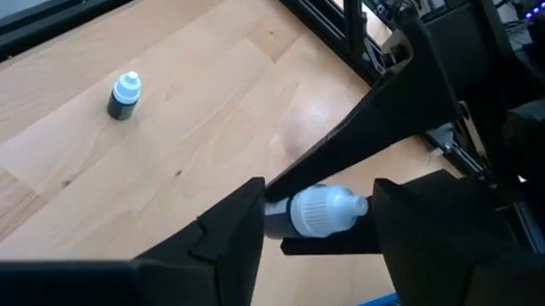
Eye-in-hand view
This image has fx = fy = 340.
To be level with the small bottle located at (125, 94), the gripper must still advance 6 inches.
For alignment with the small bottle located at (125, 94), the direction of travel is left.
